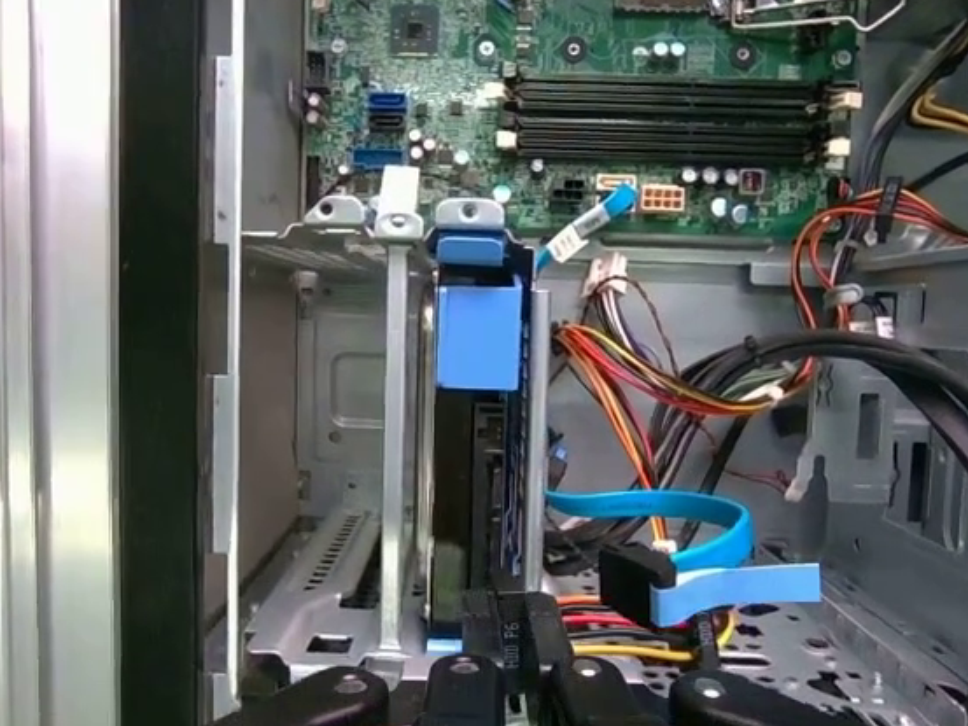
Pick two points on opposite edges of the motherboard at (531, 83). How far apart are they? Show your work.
Real size ≈ 23.7 cm
Endpoints: (305, 83), (851, 83)
Size in pixels = 851 - 305 = 546 px
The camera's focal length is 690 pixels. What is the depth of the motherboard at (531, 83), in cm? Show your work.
Distance = focal length · real size / size in pixels = 690 · 23.7 / 546 = 30.0 cm
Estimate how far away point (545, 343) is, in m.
0.186
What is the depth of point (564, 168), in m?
0.310
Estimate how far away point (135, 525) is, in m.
0.165
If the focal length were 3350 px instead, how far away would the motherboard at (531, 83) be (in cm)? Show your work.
Distance = focal length · real size / size in pixels = 3350 · 23.7 / 546 = 145.4 cm
